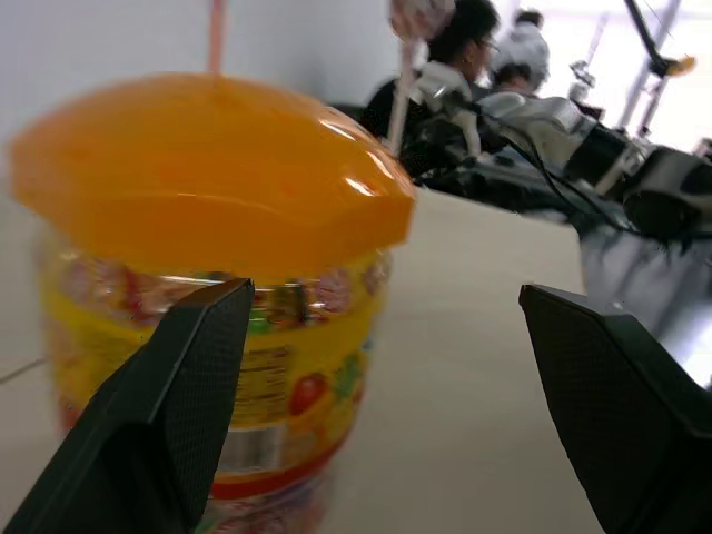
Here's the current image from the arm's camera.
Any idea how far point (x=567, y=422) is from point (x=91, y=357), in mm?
120 mm

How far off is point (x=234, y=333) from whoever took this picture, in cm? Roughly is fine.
9 cm

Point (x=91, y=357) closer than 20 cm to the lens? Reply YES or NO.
YES

